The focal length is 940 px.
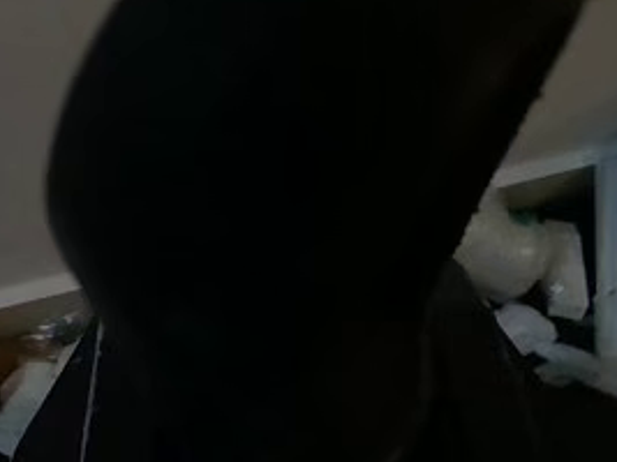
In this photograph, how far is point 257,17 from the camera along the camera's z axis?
0.244 feet

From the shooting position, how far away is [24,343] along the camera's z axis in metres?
0.685

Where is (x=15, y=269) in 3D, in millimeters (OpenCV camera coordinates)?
(-196, 26, 620)

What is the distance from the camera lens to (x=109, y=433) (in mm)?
80

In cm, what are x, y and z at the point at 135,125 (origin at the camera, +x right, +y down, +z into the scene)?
(-1.4, -0.8, 7.4)

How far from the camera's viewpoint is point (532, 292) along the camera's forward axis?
75.9 centimetres

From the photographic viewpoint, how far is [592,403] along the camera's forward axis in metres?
0.773

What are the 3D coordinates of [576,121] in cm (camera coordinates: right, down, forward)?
(18.8, -7.9, 68.4)

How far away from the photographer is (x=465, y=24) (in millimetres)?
69

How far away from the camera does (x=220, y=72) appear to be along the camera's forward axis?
0.072m

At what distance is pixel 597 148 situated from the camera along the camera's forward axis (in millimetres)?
743

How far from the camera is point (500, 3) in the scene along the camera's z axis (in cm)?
7.0
